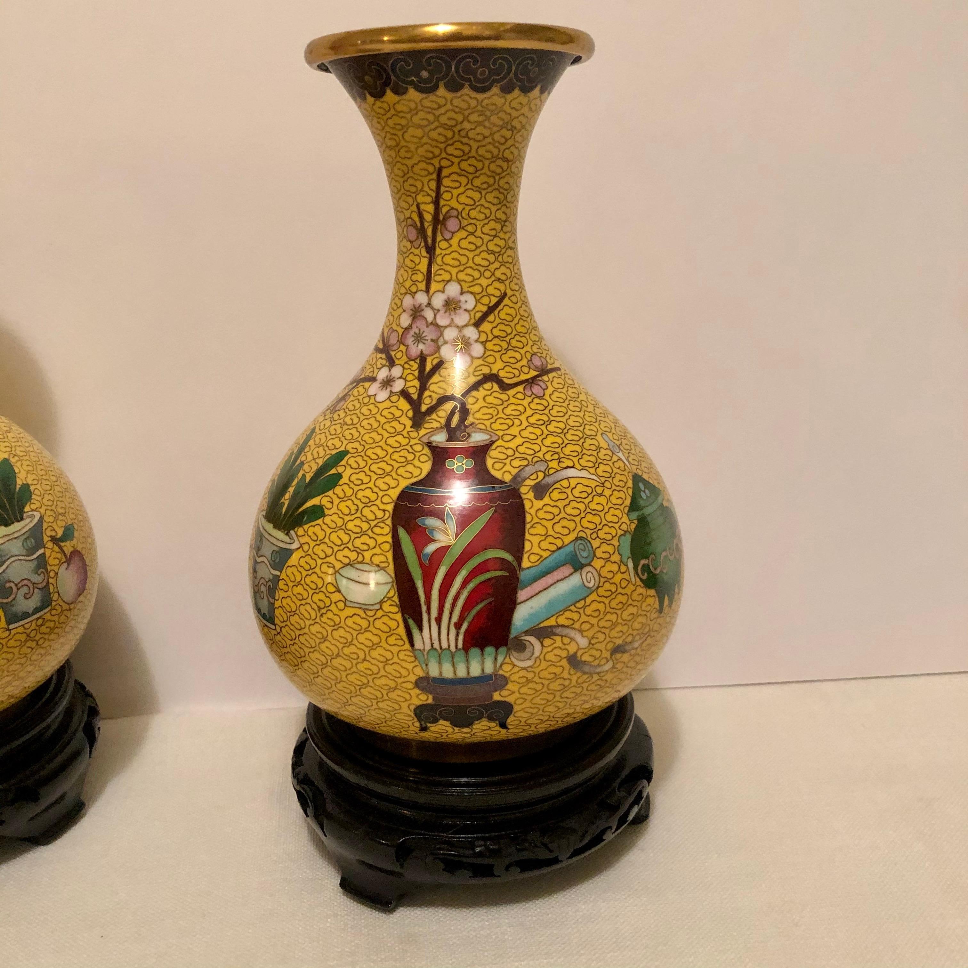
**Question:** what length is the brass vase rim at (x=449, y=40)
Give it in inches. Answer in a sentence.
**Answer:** Measured along its longest side, the brass vase rim at (x=449, y=40) is about 3.4 inches.

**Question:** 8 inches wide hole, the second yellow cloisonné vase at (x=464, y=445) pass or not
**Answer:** yes

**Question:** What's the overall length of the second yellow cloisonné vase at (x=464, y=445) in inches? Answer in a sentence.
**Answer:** The physical length of the second yellow cloisonné vase at (x=464, y=445) comes to roughly 9.1 inches.

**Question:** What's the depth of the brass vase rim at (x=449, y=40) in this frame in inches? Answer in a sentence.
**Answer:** Judging by eye, the brass vase rim at (x=449, y=40) is 18.9 inches from the camera.

